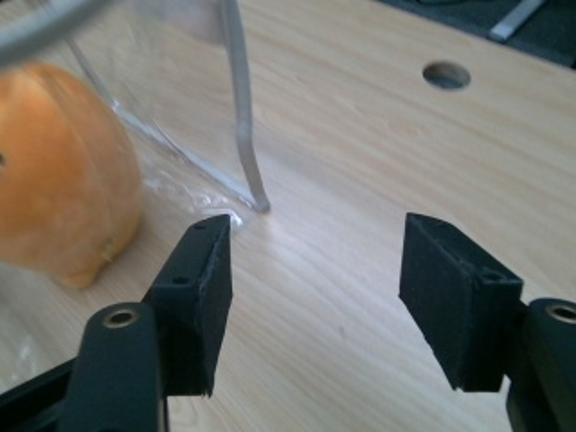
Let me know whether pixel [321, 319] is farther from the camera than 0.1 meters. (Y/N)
Y
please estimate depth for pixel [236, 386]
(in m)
Looks like 0.247 meters.
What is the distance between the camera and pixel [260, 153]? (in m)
Roughly 0.357 meters.
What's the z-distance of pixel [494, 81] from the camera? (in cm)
Pixel [494, 81] sits about 40.7 centimeters away.
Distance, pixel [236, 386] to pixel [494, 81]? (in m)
Roughly 0.385 meters in a straight line.
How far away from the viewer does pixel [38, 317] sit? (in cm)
Looks like 27.4 centimeters.
